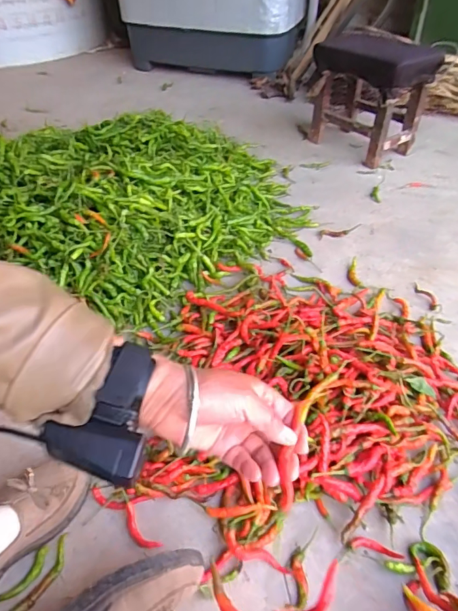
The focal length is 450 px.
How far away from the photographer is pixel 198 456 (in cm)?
58.1

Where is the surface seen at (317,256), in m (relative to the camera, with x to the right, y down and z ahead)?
(0.185, -0.102, 0.943)

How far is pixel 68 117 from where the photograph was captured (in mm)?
1572

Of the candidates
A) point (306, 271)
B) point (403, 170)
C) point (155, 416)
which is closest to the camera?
point (155, 416)

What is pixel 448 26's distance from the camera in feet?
5.844

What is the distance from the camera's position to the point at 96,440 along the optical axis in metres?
0.302

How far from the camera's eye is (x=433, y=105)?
154.4 centimetres

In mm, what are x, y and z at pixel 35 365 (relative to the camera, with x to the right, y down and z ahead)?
(-125, 39, 292)

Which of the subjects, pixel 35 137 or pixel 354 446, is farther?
pixel 35 137

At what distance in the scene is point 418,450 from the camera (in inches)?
24.21

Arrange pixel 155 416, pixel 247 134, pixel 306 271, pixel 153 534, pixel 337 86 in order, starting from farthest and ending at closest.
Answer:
1. pixel 337 86
2. pixel 247 134
3. pixel 306 271
4. pixel 153 534
5. pixel 155 416

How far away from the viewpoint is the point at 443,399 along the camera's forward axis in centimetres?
68.0

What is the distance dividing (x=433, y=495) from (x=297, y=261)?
0.506m

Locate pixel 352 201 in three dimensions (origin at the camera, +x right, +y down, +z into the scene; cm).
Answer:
(31.1, -26.3, 113.0)

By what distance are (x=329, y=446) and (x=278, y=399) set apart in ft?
0.816

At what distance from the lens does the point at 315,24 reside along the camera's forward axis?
69.51 inches

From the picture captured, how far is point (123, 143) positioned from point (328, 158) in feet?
1.967

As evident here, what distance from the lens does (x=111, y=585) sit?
0.429m

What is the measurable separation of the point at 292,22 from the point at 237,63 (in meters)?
0.280

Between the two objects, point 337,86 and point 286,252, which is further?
point 337,86

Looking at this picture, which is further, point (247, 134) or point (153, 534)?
point (247, 134)

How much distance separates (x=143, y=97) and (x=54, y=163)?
912 millimetres

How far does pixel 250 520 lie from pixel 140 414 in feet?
0.939
